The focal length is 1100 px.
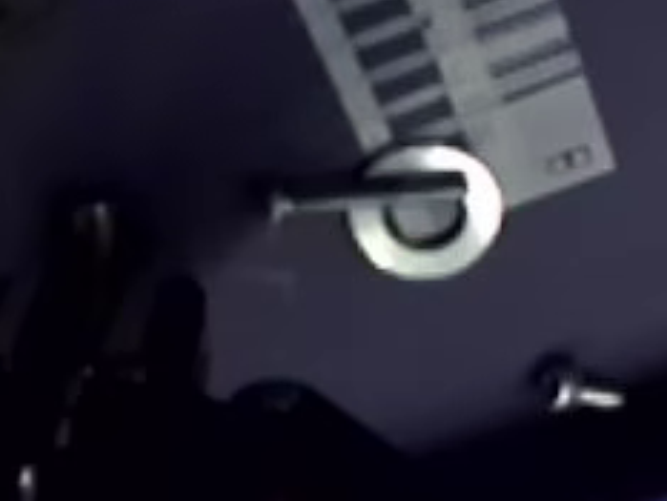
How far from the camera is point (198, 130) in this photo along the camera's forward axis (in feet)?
0.555

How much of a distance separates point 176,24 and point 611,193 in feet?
0.240

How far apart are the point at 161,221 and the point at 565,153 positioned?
0.066 meters

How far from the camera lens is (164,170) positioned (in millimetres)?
173

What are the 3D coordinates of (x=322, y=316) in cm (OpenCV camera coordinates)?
(-0.2, 1.1, 18.6)

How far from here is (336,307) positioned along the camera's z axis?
18.5cm

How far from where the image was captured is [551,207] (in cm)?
17.4

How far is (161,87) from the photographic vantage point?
166 millimetres

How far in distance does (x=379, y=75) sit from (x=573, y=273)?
0.048 metres

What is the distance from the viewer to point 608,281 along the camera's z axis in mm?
181

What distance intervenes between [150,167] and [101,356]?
3.6cm

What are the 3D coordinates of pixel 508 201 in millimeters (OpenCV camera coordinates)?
(28, -8, 173)

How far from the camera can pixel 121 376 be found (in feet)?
0.440

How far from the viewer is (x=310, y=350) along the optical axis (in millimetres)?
190

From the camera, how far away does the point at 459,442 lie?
0.199 metres

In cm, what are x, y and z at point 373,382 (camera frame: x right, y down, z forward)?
(0.7, 2.3, 19.3)
